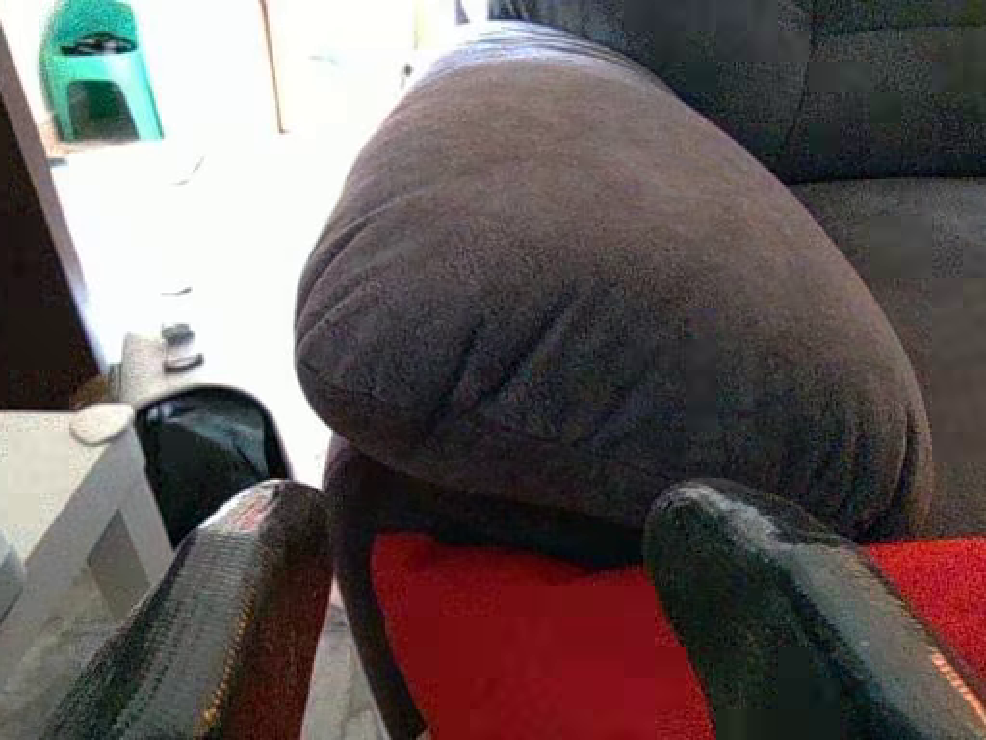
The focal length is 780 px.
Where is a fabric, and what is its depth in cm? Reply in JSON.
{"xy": [569, 307], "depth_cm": 25.6}
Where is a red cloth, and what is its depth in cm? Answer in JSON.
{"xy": [551, 683], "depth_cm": 28.0}
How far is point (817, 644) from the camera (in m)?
0.07
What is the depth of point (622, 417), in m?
0.26
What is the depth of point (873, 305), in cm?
31.2
